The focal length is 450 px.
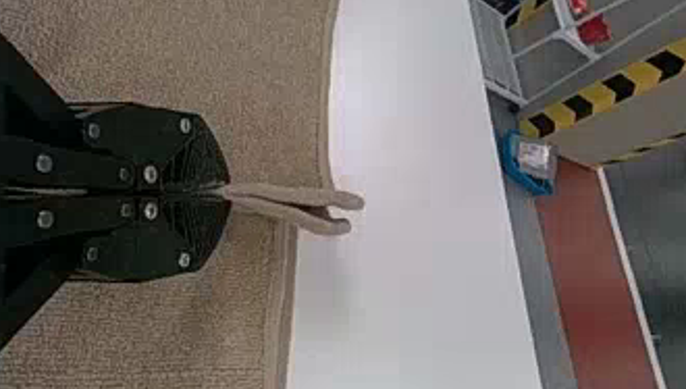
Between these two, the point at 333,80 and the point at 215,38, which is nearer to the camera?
the point at 215,38

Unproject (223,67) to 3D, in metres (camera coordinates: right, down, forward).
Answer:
(-0.071, -0.077, 0.278)

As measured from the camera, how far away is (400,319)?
0.966 ft

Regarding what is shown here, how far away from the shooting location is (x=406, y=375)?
282 mm

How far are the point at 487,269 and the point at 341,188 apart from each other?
0.15m

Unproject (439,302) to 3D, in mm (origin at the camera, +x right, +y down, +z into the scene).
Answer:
(70, 78, 320)

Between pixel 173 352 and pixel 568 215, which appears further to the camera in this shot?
pixel 568 215

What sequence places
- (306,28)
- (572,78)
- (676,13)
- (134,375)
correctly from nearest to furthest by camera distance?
(134,375) → (306,28) → (676,13) → (572,78)

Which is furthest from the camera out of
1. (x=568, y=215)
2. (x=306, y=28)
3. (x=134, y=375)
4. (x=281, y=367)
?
(x=568, y=215)

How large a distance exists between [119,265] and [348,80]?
0.23 meters

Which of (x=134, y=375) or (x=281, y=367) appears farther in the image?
(x=281, y=367)

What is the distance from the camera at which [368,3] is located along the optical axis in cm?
39.4

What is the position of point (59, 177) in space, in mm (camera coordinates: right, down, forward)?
(-80, -5, 135)

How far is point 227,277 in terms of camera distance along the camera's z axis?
0.786 ft

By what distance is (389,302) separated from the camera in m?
0.29

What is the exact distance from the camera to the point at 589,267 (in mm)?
2247

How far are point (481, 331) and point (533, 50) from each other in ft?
7.15

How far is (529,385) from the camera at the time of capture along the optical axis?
344 millimetres

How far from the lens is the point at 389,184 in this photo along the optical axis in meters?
0.33

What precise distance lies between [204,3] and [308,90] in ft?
0.27

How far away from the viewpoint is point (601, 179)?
272.9 centimetres

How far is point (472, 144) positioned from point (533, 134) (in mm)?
1975

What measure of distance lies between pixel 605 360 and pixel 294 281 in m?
2.33
